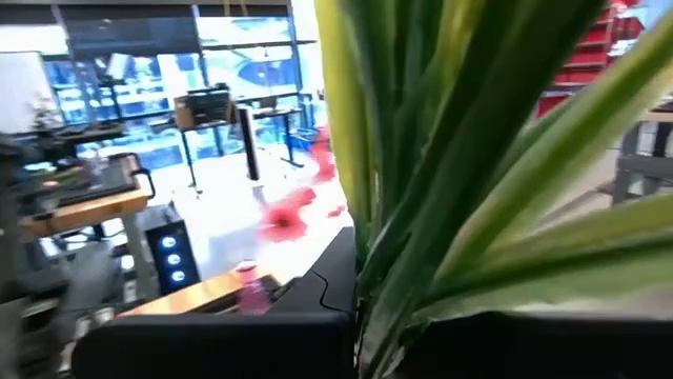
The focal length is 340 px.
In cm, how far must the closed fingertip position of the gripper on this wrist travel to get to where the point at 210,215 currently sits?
353.9

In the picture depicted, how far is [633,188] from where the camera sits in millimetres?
2269

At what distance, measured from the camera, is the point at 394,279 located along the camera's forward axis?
7.4cm

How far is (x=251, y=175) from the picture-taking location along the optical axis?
4160mm

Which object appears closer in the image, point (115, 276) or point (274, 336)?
point (274, 336)

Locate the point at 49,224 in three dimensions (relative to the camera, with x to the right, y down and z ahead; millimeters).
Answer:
(-1062, 142, 1256)

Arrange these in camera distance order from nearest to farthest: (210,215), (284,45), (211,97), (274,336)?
(274,336) → (210,215) → (211,97) → (284,45)

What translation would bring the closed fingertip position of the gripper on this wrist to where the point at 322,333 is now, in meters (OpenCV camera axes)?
(-0.012, -0.004, -0.076)

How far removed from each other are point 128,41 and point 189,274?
3.517m

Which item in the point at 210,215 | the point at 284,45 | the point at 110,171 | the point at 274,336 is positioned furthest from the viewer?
the point at 284,45

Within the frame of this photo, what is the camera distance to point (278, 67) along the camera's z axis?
5125 mm

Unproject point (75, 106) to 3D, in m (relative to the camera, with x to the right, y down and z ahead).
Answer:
(-3.055, -0.936, 3.965)

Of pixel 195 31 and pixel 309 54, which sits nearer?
pixel 195 31

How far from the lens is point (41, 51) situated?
3769 mm

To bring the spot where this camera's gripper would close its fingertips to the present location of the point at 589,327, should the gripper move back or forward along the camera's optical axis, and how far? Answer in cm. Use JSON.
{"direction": "back", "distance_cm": 7.4}

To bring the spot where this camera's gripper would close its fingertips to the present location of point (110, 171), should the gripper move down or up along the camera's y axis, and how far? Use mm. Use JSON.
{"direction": "up", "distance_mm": 101}

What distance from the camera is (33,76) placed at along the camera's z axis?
3.632 m

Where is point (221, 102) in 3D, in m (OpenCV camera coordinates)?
(-1.335, -0.983, 3.992)

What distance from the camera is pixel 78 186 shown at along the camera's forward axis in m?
1.556

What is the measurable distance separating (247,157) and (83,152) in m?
1.916

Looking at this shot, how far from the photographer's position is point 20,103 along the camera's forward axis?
3.577 meters

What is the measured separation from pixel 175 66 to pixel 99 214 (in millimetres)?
3647

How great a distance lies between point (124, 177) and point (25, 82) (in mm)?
3165

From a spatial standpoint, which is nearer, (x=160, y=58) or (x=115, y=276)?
(x=115, y=276)

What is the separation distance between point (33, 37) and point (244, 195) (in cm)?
288.9

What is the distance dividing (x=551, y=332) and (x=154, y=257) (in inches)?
89.83

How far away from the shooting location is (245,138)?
13.223 ft
